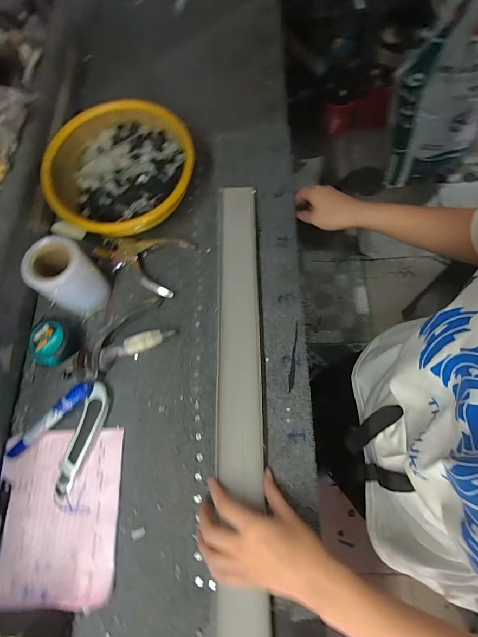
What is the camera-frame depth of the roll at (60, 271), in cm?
49.0
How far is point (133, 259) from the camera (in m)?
0.55
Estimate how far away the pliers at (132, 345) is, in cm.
49.2
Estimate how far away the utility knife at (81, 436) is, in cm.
45.0
